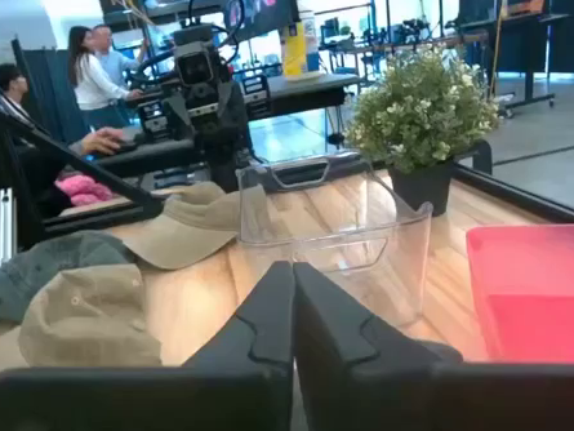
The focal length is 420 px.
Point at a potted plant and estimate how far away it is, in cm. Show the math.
Position in the image: (425, 109)
Edge pixels: (369, 90), (466, 150)
Size in pixels = √((466 − 369)² + (150 − 90)²) = 114 px
True size ≈ 13.7 cm
Depth = focal length × true size / size in pixels = 420 × 13.7 / 114 = 50.5 cm
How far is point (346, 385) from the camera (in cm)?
6.1
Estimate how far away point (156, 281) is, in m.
0.540
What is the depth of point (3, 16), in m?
4.085
